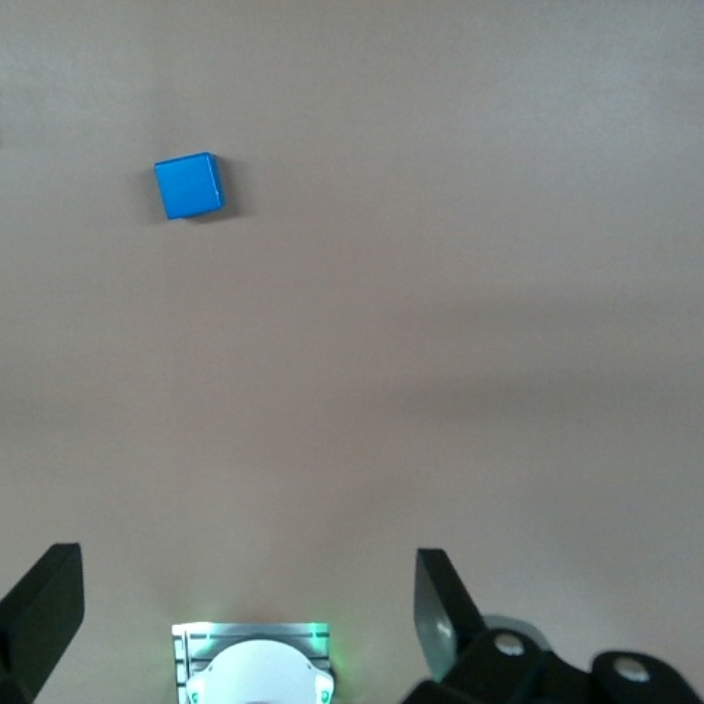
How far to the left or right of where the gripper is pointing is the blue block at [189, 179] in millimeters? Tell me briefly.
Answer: About 76 millimeters to the left.
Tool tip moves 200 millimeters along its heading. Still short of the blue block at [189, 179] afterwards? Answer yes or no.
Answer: Yes.
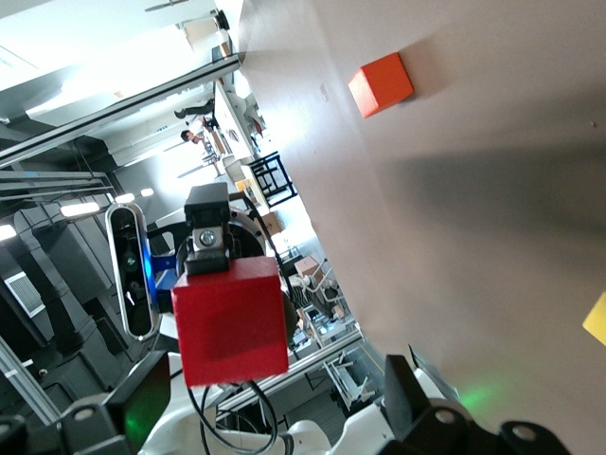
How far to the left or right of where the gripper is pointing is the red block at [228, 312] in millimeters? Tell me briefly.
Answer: About 31 millimeters to the left.
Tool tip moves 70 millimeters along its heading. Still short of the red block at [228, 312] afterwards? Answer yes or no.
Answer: No.
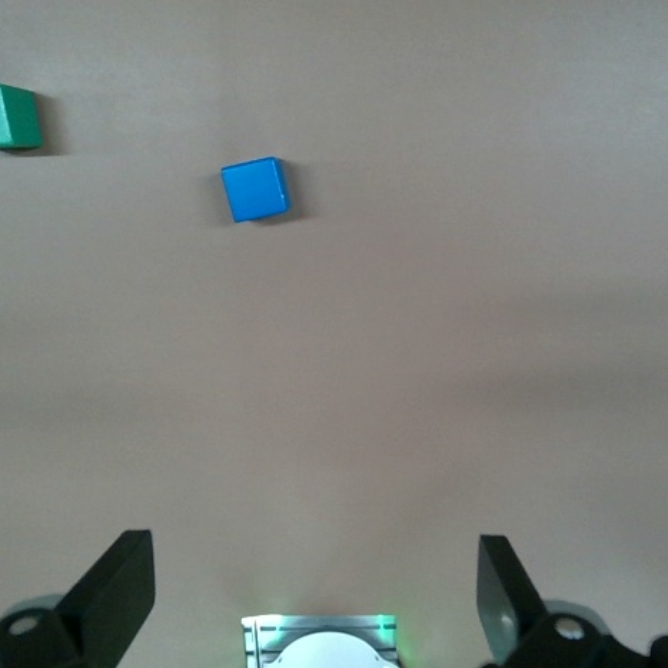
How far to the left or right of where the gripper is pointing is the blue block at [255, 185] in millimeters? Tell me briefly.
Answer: About 78 millimeters to the left.
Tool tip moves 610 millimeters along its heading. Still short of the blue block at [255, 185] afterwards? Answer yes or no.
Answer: No.
